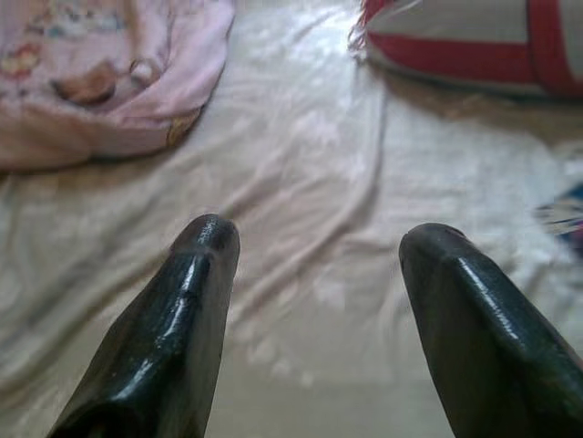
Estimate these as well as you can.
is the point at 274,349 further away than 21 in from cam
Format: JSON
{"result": false}
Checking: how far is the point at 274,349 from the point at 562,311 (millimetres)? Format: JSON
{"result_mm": 285}
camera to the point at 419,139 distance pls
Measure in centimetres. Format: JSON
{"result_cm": 56.4}
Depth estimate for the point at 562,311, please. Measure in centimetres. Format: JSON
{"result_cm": 35.8}
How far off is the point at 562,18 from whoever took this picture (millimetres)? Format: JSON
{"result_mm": 560}
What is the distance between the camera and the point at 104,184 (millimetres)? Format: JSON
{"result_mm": 444}
